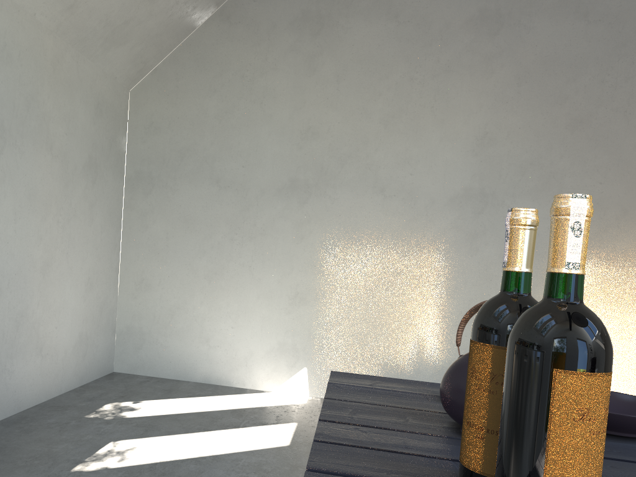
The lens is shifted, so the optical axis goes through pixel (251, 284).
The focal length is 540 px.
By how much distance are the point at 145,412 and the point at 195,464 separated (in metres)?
0.91

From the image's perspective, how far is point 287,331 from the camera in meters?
4.32

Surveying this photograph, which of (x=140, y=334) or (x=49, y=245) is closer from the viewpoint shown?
(x=49, y=245)

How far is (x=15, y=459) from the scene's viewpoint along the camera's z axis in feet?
8.59

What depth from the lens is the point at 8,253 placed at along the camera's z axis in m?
3.11

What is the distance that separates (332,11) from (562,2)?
1619mm

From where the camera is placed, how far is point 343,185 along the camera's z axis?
13.8 feet

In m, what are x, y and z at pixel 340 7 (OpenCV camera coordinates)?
(0.71, -2.12, 4.16)

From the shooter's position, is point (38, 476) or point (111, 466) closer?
point (38, 476)

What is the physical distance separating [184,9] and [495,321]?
13.4 ft

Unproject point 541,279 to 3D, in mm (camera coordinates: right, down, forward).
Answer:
(2112, -37, 3951)

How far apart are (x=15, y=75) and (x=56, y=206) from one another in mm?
835

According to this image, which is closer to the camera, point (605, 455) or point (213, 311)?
point (605, 455)

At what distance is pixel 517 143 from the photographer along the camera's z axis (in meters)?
3.95

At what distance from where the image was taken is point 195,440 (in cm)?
308

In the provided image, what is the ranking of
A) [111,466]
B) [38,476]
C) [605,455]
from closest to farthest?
[605,455] < [38,476] < [111,466]

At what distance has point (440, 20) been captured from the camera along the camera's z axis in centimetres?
402

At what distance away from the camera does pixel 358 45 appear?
414 centimetres

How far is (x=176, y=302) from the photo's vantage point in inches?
177

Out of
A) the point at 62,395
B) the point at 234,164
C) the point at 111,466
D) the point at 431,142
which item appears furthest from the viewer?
the point at 234,164

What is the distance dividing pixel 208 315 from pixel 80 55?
2116 mm

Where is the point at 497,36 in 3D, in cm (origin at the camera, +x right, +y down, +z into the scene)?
(181, -181, 395)

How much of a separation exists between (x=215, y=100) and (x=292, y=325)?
190 centimetres
